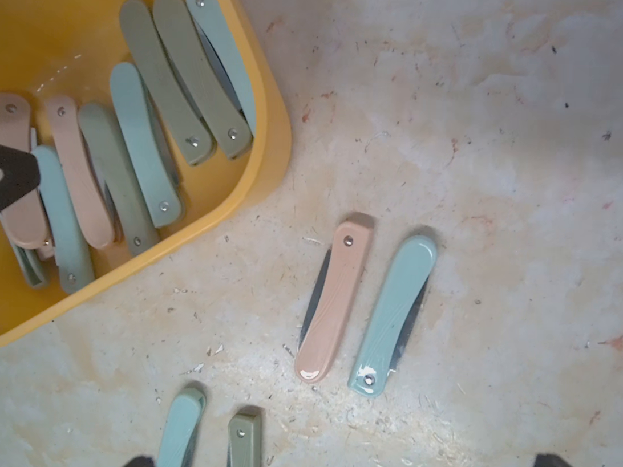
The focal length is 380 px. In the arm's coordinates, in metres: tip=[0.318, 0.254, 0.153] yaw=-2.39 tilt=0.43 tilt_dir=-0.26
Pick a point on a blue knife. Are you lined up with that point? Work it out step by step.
Blue knife: at (392, 315)
Where the gripper would land: (403, 313)
Offset right in the picture ≈ -0.007 m
Offset up in the picture ≈ -0.002 m
Picture right, in the arm's axes = (cos(yaw), sin(yaw)) = (cos(-2.39), sin(-2.39)) = (-0.731, -0.683)
Picture up, in the arm's axes = (-sin(yaw), cos(yaw)) = (0.683, -0.731)
Move = offset right × picture right + offset up × picture up = -0.007 × (-0.731, -0.683) + (-0.002) × (0.683, -0.731) = (0.004, 0.006) m
Goal = tip + move = (0.318, 0.254) + (0.004, 0.006) = (0.322, 0.260) m
Distance to move = √(0.004² + 0.006²) = 0.007 m
Lined up (within 0.02 m)? 0.007 < 0.02, so yes
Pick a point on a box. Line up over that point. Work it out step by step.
Box: at (1, 0)
Where the gripper would land: (403, 313)
Offset right in the picture ≈ -0.213 m
Offset up in the picture ≈ 0.159 m
Picture right, in the arm's axes = (cos(yaw), sin(yaw)) = (cos(-2.39), sin(-2.39)) = (-0.731, -0.683)
Picture up, in the arm's axes = (-sin(yaw), cos(yaw)) = (0.683, -0.731)
Move = offset right × picture right + offset up × picture up = -0.213 × (-0.731, -0.683) + 0.159 × (0.683, -0.731) = (0.264, 0.029) m
Goal = tip + move = (0.318, 0.254) + (0.264, 0.029) = (0.582, 0.283) m
Distance to move = √(0.264² + 0.029²) = 0.266 m
Lined up to begin with (within 0.02 m)? 0.266 ≥ 0.02, so no
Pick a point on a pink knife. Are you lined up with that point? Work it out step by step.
Pink knife: at (331, 297)
Where the gripper would land: (403, 313)
Offset right in the picture ≈ -0.043 m
Offset up in the picture ≈ 0.006 m
Picture right, in the arm's axes = (cos(yaw), sin(yaw)) = (cos(-2.39), sin(-2.39)) = (-0.731, -0.683)
Picture up, in the arm's axes = (-sin(yaw), cos(yaw)) = (0.683, -0.731)
Move = offset right × picture right + offset up × picture up = -0.043 × (-0.731, -0.683) + 0.006 × (0.683, -0.731) = (0.036, 0.025) m
Goal = tip + move = (0.318, 0.254) + (0.036, 0.025) = (0.354, 0.279) m
Distance to move = √(0.036² + 0.025²) = 0.044 m
Lined up (within 0.02 m)? 0.044 ≥ 0.02, so no
